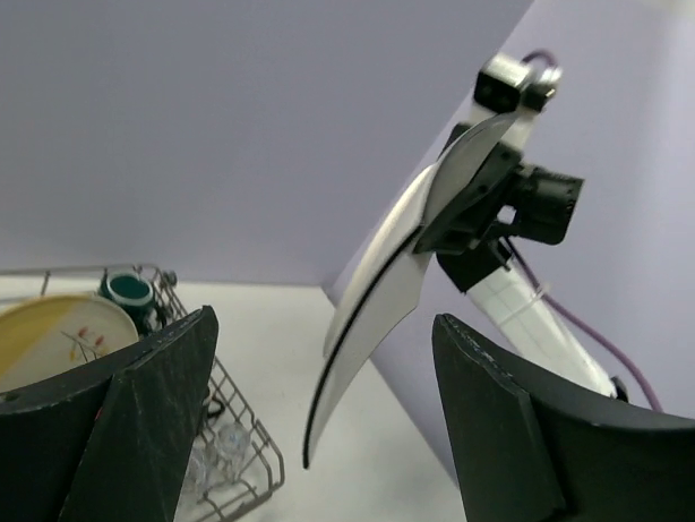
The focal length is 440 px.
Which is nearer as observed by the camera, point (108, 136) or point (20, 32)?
point (20, 32)

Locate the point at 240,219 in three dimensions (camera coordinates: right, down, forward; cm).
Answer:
(-21.1, -8.2, 87.2)

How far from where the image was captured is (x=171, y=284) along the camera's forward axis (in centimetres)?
75.8

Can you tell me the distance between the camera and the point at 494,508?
0.298ft

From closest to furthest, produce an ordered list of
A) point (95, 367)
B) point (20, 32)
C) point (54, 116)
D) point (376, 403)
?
point (95, 367), point (20, 32), point (54, 116), point (376, 403)

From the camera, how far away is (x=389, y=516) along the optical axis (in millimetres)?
742

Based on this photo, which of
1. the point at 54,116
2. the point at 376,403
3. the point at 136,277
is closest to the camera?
the point at 54,116

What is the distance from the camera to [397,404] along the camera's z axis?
3.241 ft

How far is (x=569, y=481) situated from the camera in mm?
61

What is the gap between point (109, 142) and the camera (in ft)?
2.071

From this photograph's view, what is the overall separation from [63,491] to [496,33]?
3.300 feet

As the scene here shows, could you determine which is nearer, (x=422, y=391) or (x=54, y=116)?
(x=54, y=116)

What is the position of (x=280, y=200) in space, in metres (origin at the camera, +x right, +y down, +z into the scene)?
(-0.136, -0.121, 0.896)

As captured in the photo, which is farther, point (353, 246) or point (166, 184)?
point (353, 246)

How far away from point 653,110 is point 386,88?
45.2cm

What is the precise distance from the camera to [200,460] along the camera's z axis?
549mm

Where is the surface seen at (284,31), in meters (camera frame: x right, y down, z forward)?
(-0.093, -0.339, 0.653)

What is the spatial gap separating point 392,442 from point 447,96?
0.723m

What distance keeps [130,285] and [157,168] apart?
0.630 ft

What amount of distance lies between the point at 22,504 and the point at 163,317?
28.38 inches

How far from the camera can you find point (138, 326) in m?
0.693

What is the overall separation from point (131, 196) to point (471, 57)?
2.277 feet

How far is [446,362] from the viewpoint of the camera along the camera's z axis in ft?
0.433
